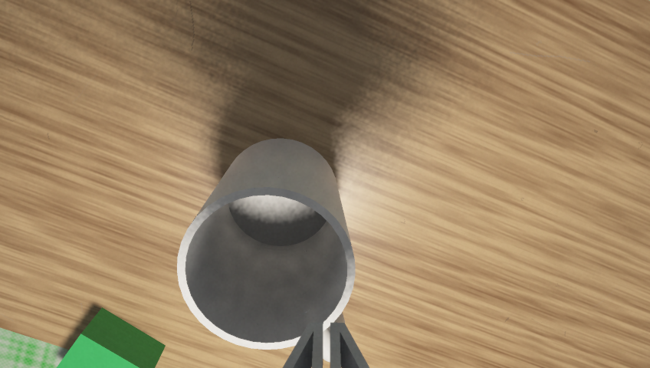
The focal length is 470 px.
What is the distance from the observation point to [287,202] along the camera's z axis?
0.267 meters

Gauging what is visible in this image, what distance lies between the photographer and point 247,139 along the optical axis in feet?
0.855

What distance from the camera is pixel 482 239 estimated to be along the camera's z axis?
0.282 metres

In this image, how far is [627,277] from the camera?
29.3 centimetres

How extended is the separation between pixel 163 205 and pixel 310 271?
9.8 centimetres

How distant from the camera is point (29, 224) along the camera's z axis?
269mm

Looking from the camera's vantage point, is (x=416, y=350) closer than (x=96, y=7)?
No

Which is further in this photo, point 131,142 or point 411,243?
point 411,243

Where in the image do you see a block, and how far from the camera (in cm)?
(113, 346), 26.5 cm

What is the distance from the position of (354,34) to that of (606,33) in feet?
0.448

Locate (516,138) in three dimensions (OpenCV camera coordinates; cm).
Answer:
(10.9, -2.6, 26.6)

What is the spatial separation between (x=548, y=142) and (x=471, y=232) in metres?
0.068

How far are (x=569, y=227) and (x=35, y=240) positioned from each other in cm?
31.5

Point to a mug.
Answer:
[269,249]

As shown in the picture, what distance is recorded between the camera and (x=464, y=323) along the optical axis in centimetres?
29.7

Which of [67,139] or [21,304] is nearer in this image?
[67,139]

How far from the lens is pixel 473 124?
0.263 meters

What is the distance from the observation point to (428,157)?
26.7 centimetres

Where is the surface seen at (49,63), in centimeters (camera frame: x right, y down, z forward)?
(-14.5, -6.3, 24.6)
